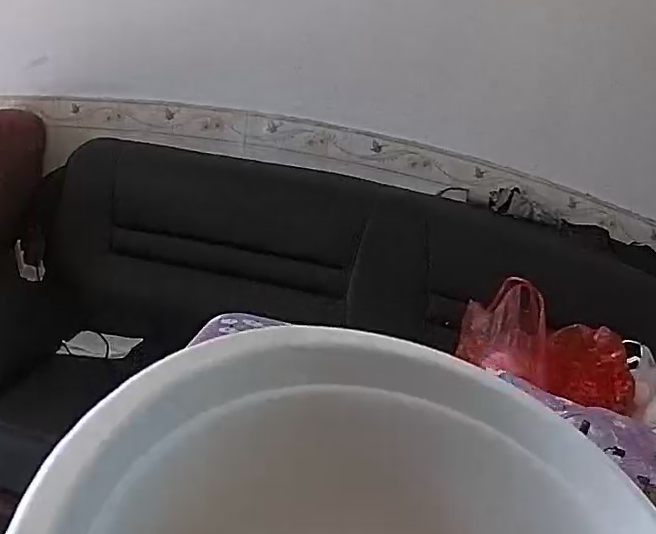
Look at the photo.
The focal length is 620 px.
> the depth at the surface at (x=532, y=50)?
[A] 5.4 ft [B] 2.6 ft
A
> Compute the depth of the surface at (x=86, y=281) in camera coordinates.
[A] 2.6 ft [B] 4.8 ft
B
> Between the surface at (x=108, y=363) and the surface at (x=568, y=103), how far is it?
[A] 4.8 ft [B] 2.4 ft [C] 9.6 ft [D] 19.2 ft
A
> Say which is nearer to the lens: the surface at (x=4, y=83) or the surface at (x=108, y=363).
[A] the surface at (x=108, y=363) [B] the surface at (x=4, y=83)
A
> Along the viewing direction, how far away is the surface at (x=568, y=103)?
[A] 3.0 ft [B] 5.5 ft
B
> What's the z-distance of the surface at (x=13, y=433) from the camera?
[A] 3.3 ft [B] 1.5 ft
A
> Checking: how far is the surface at (x=64, y=66) from my camera right now?
[A] 3.0 ft [B] 5.6 ft
B
